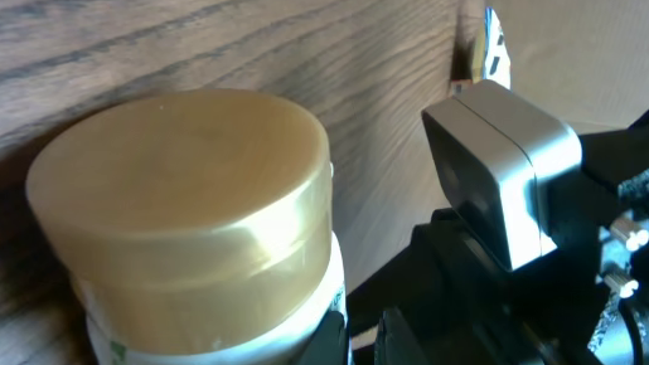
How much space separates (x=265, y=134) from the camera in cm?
7.8

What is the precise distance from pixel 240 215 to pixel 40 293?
0.164 feet

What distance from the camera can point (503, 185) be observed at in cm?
10.2

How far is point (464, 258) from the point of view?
153 millimetres

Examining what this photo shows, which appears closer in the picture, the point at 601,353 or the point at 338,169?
the point at 601,353

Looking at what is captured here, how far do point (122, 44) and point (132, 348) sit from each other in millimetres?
61

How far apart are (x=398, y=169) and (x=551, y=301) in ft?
0.60

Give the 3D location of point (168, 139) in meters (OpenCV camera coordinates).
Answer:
(-0.028, -0.008, 0.076)

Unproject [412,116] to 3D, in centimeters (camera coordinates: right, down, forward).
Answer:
(7.0, -5.2, 32.1)

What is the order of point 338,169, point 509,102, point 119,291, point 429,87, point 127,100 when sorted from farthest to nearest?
point 429,87 → point 338,169 → point 509,102 → point 127,100 → point 119,291

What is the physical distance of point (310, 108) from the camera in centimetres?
16.7

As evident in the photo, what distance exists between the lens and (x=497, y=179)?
10.3 cm

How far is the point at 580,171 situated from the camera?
4.17 inches

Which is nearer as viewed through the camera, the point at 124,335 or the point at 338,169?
the point at 124,335

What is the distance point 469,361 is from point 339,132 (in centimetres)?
11.4

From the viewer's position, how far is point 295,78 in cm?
15.3

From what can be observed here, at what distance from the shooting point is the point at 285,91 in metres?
0.15

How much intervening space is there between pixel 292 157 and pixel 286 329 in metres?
0.03

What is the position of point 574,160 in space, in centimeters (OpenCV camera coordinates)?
(6.6, -0.6, 10.3)

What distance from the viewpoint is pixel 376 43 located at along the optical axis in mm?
221

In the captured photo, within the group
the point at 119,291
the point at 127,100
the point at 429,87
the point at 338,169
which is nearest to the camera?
the point at 119,291

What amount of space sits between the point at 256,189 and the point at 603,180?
0.09 metres
